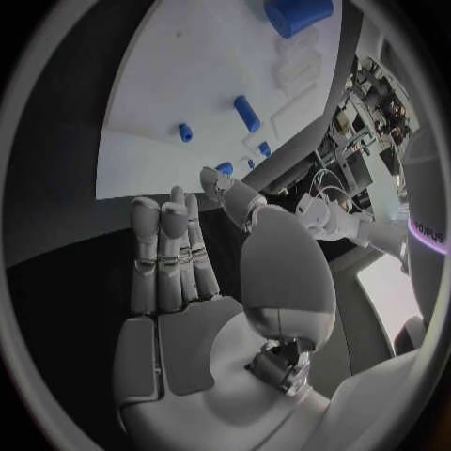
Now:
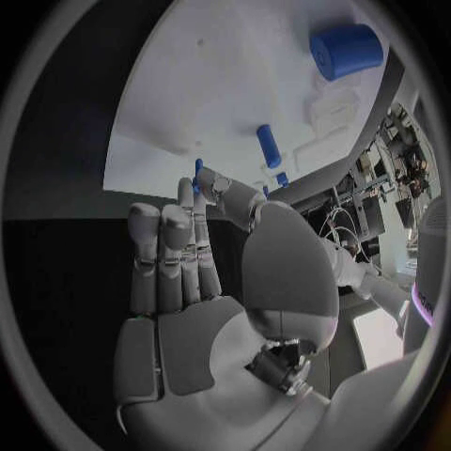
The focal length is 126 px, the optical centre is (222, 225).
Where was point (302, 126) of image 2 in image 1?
[274, 92]
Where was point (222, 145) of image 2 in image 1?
[205, 124]
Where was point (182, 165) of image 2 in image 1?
[173, 155]
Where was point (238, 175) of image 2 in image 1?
[223, 154]
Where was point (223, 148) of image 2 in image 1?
[206, 128]
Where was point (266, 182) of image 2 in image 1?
[250, 156]
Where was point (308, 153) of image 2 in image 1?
[284, 117]
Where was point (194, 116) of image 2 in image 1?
[178, 101]
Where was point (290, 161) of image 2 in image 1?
[269, 129]
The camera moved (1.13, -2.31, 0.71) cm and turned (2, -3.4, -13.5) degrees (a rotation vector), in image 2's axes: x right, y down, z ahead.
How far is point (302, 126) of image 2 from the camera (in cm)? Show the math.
Match in image 1: (274, 92)
Lens distortion: too large to triangulate
Depth: about 13.1 cm
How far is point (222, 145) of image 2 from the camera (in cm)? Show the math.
Match in image 1: (205, 124)
Lens distortion: too large to triangulate
Depth: about 13.8 cm
